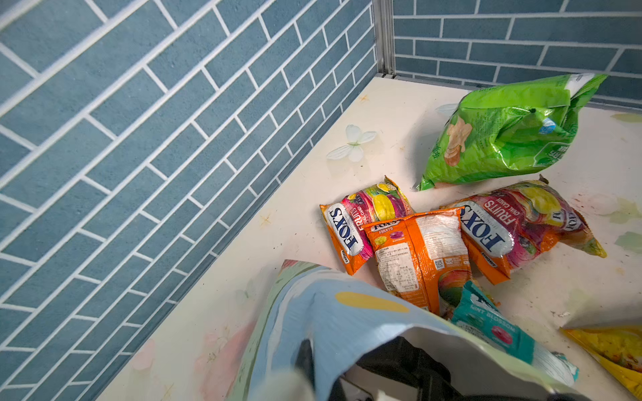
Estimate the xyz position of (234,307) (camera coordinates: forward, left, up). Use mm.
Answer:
(420, 144, -153)

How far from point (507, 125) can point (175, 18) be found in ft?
1.455

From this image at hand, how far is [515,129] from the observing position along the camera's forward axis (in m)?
0.253

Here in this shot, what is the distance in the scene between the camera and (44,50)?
0.781 feet

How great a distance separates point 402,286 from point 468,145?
0.199 metres

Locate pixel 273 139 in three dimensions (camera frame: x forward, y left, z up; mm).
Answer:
(487, 85, 161)

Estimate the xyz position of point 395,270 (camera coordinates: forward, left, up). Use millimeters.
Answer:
(307, -113, -66)

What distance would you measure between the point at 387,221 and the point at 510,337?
0.177 m

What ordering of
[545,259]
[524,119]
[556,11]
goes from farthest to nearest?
[556,11], [545,259], [524,119]

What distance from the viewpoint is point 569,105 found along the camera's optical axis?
250 mm

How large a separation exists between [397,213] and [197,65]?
0.370 m

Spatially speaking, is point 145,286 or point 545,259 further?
point 145,286

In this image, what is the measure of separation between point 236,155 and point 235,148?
0.012m

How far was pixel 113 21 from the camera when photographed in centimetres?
26.2

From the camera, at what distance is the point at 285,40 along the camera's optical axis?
41.1 cm

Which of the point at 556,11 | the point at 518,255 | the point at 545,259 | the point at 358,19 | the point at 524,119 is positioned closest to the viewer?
the point at 524,119

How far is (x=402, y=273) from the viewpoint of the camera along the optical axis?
11.92 inches

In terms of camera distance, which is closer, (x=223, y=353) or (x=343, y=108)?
(x=223, y=353)

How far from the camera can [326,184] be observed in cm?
48.3

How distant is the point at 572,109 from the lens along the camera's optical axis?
0.253 meters

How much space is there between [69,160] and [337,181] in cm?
40.7

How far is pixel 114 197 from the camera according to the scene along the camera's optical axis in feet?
1.095
